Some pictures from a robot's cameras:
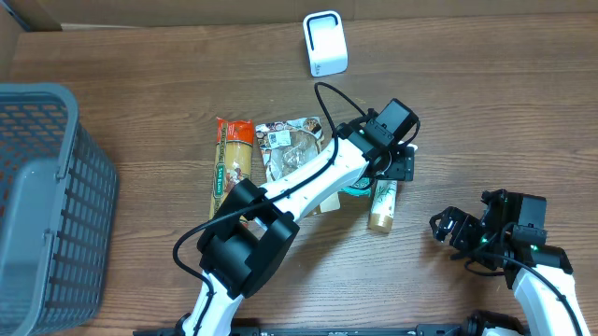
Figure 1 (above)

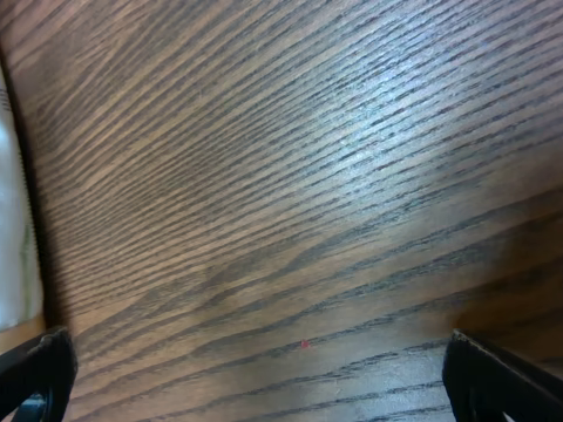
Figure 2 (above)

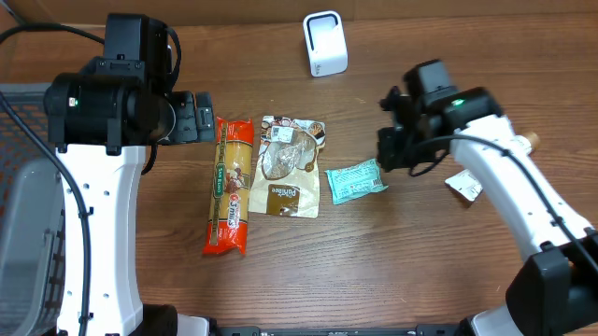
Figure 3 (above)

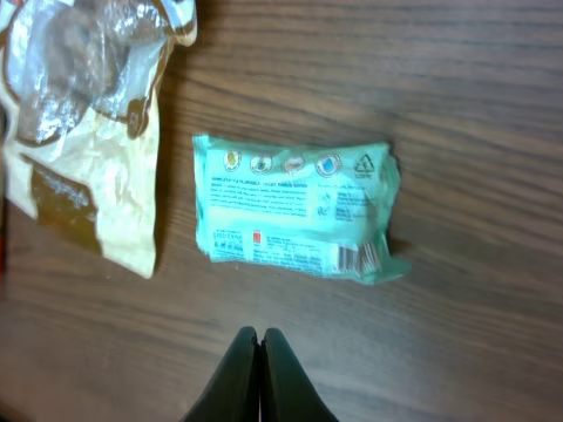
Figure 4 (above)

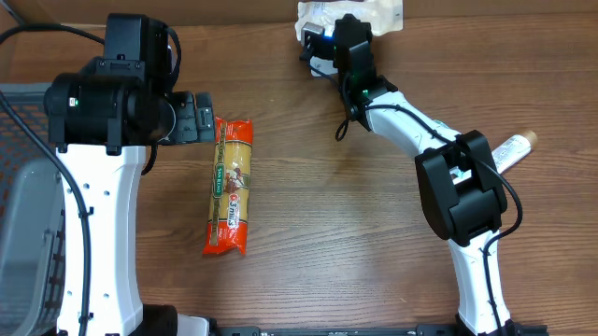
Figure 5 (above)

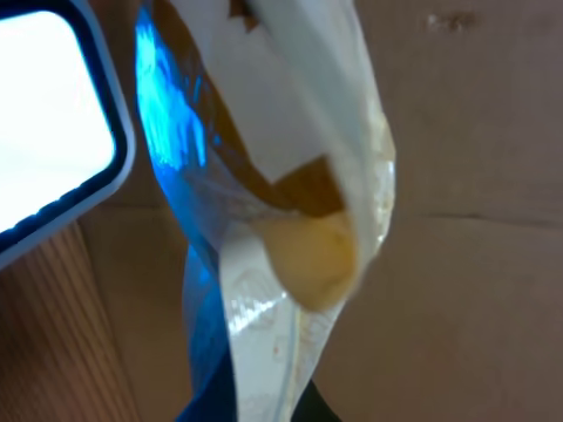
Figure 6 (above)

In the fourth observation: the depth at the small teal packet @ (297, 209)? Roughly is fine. Roughly 201 mm.
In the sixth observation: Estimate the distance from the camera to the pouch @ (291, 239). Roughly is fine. Roughly 72 mm.
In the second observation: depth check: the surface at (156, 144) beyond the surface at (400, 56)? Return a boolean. True
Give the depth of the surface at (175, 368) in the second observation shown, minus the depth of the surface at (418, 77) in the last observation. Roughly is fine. -46 mm.
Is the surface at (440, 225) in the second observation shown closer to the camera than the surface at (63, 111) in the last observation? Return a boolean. True
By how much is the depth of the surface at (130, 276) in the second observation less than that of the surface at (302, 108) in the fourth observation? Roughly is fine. 66 mm.
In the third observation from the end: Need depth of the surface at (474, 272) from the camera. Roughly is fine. Roughly 208 mm.
